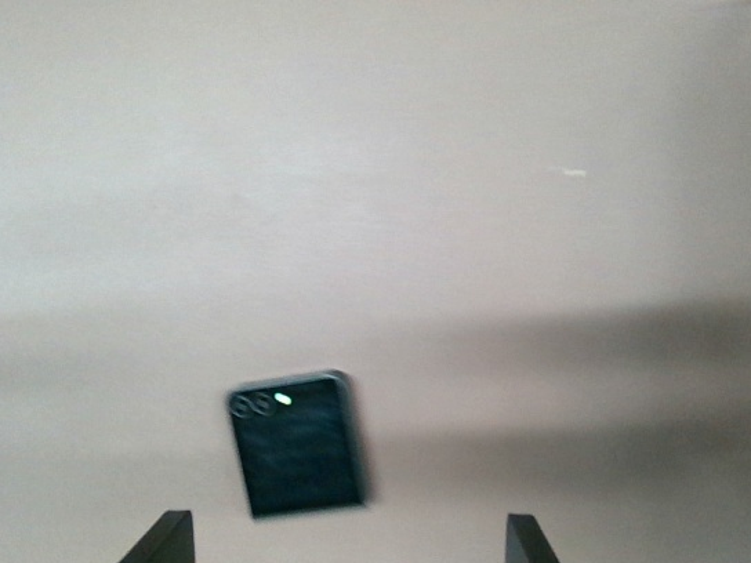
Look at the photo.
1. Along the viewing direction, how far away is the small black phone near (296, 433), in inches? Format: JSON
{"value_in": 12.7}
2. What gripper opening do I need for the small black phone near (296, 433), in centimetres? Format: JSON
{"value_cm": 7.5}
